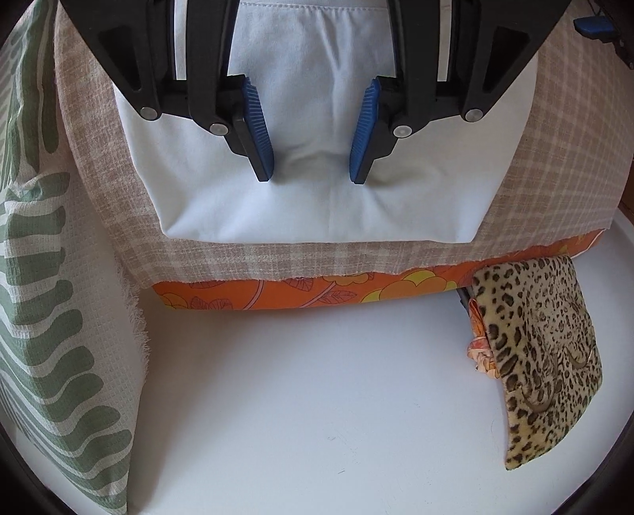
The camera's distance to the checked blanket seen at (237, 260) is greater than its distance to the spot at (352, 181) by 15.2 cm.
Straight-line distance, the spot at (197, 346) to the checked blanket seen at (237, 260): 20.9 cm.
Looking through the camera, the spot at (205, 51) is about 4.3 cm away.
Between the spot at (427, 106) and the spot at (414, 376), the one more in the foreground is the spot at (427, 106).
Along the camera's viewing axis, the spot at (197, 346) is 35.2 cm out.
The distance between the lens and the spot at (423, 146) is 10.6 cm.
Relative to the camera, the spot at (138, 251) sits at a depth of 24.2 cm.
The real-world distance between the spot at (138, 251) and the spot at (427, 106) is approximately 31.2 cm.
